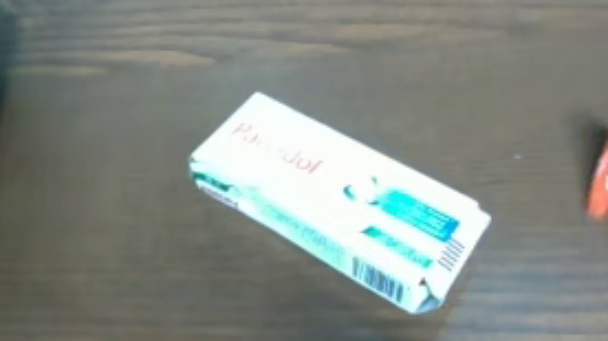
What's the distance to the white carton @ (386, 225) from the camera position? 11.8 inches
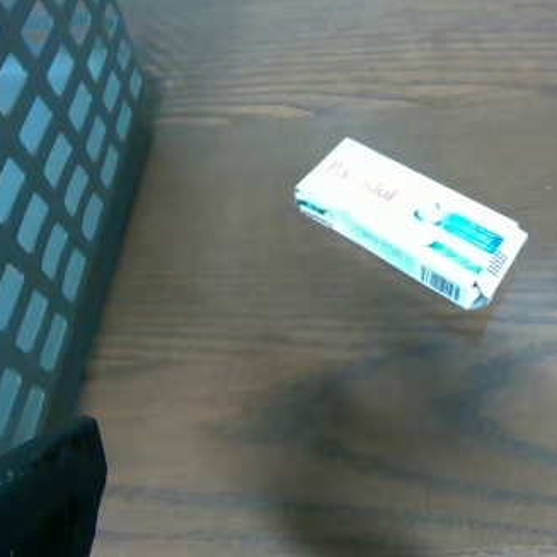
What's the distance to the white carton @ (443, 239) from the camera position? 11.9 inches
